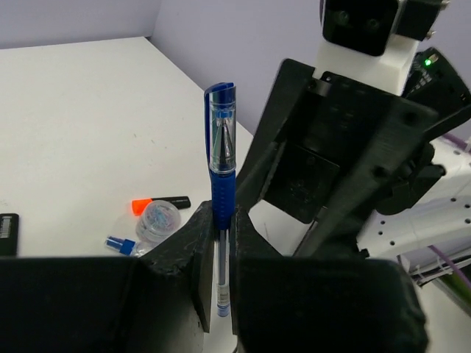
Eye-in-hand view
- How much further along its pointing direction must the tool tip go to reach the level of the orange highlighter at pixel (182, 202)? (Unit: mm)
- That'd be 220 mm.
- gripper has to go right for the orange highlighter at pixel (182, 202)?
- Nope
